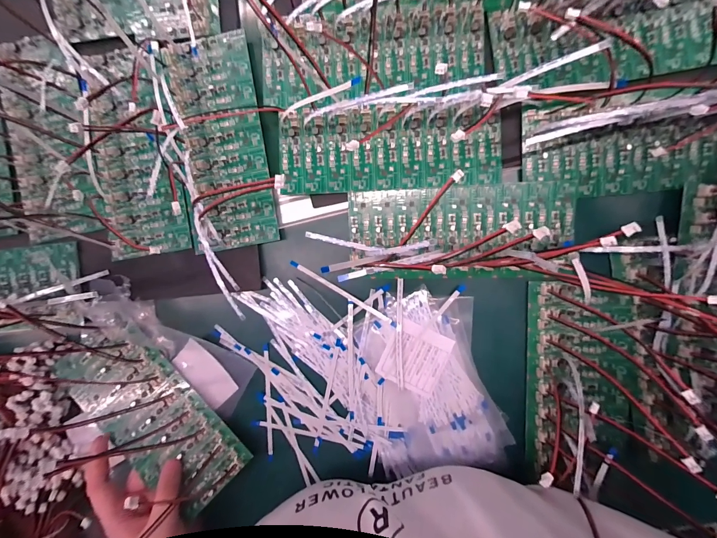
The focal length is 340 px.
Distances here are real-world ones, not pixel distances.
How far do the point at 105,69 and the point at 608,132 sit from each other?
46.5 centimetres

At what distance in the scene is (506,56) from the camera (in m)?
0.29

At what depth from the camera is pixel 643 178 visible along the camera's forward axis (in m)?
0.29

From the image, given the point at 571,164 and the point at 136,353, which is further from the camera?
the point at 136,353

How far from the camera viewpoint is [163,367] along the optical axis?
33.2 centimetres

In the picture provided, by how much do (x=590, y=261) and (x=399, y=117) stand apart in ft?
0.71

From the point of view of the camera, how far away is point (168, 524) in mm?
298

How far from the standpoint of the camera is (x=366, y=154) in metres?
0.30

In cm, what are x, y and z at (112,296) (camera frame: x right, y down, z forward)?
(-24.1, 2.7, 32.8)

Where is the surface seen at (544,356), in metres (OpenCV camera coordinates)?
(0.166, 0.078, 0.300)

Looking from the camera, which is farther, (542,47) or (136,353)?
(136,353)

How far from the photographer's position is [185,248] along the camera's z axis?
1.072ft

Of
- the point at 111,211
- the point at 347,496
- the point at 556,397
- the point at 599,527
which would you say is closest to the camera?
the point at 599,527

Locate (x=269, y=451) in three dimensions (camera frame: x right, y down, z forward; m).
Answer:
(-0.088, 0.182, 0.335)

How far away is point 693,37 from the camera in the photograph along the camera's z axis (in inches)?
10.90

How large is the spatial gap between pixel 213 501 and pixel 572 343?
0.36m

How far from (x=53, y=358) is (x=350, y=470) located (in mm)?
315

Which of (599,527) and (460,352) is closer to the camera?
(599,527)

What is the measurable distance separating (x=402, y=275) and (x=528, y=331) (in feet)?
0.41

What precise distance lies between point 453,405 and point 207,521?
25.4 cm

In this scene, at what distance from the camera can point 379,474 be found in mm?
320

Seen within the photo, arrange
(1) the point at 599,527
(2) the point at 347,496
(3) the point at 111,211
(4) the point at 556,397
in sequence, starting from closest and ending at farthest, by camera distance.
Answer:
(1) the point at 599,527 → (2) the point at 347,496 → (4) the point at 556,397 → (3) the point at 111,211

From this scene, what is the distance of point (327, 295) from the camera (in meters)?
0.32
